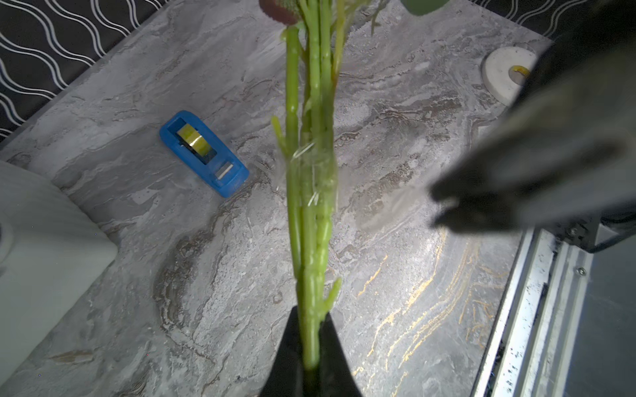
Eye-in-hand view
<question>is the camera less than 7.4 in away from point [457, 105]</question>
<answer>no</answer>
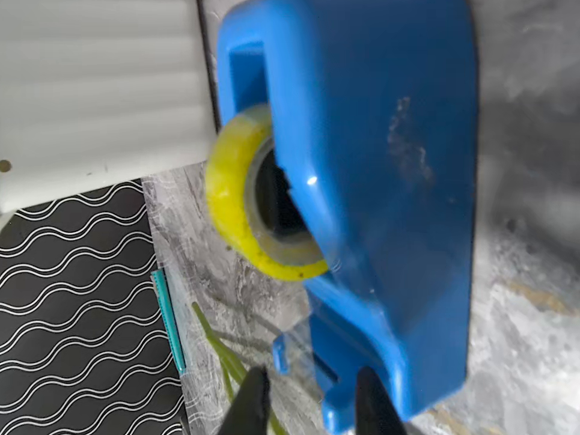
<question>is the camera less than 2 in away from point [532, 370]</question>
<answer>no</answer>
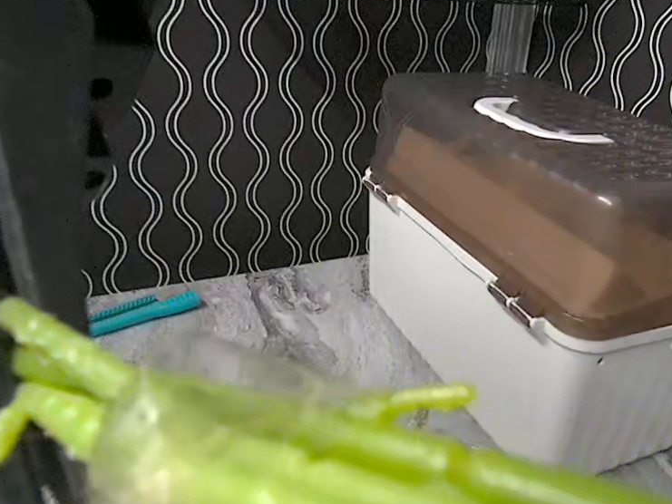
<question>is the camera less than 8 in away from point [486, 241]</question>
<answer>no</answer>
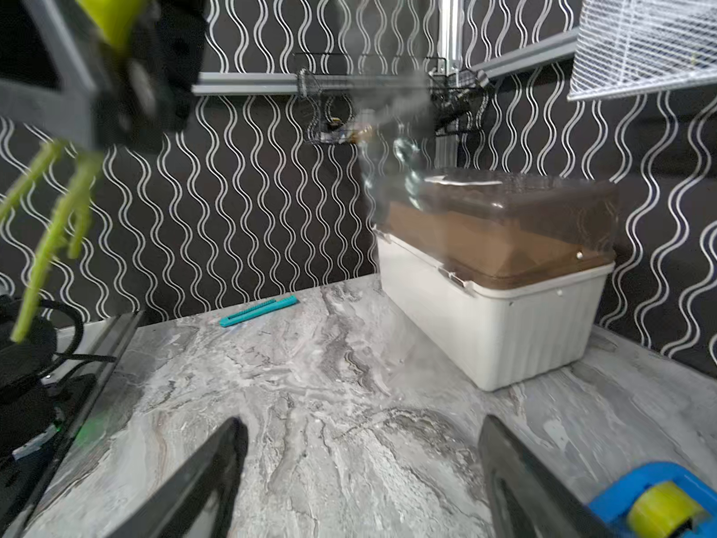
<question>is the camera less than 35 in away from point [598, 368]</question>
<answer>yes</answer>
